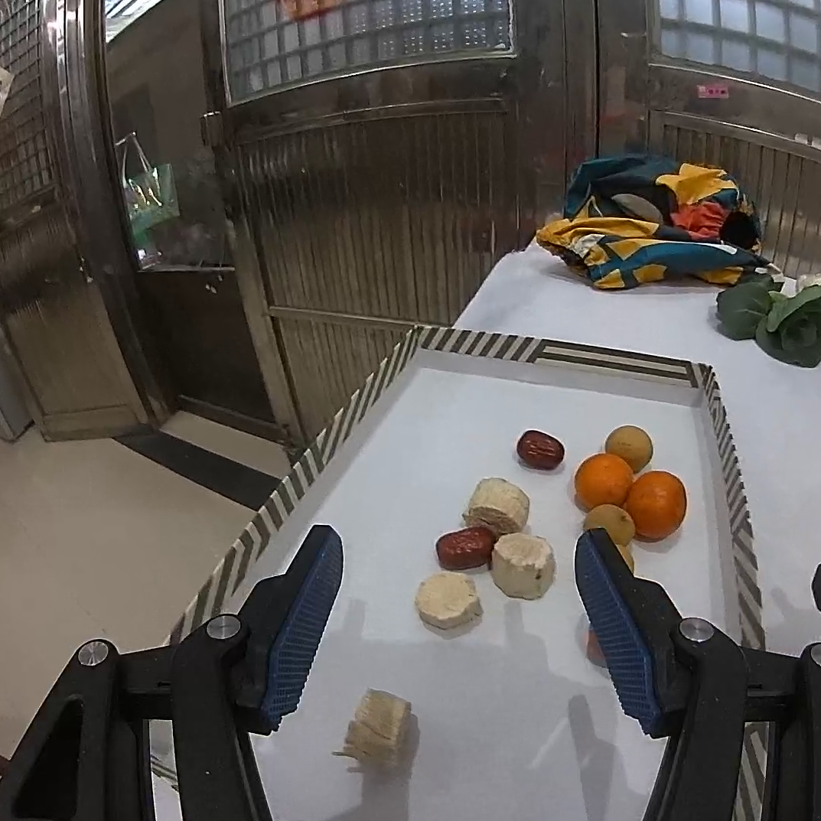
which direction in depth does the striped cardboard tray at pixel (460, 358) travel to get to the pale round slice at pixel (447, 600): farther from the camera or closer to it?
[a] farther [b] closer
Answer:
[b]
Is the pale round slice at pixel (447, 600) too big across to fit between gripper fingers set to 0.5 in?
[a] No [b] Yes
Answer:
[b]
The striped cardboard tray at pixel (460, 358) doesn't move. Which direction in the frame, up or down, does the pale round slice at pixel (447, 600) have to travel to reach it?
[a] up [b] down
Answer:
[a]
